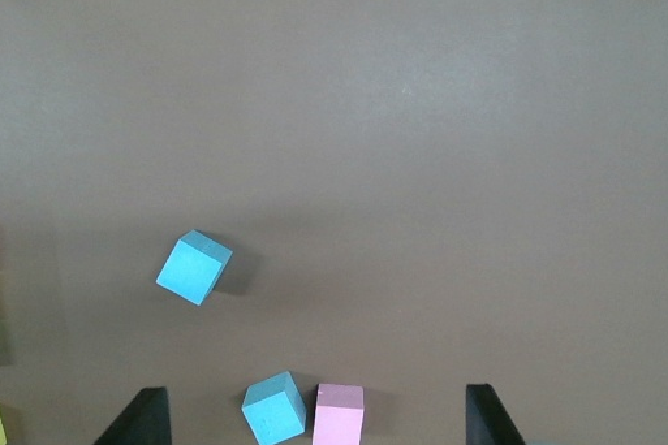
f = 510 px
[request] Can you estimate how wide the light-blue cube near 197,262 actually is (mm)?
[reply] 62 mm or so.
